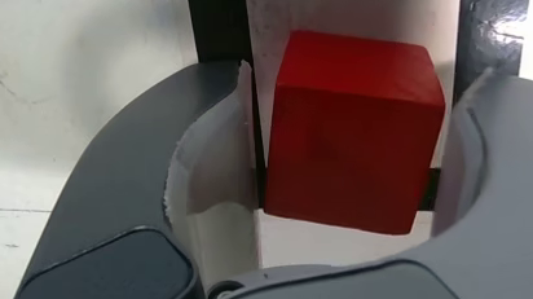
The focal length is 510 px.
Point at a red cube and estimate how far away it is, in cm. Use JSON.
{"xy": [358, 101], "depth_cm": 11.9}
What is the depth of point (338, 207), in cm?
12.9
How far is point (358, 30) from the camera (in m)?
0.151
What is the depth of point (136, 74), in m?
0.172
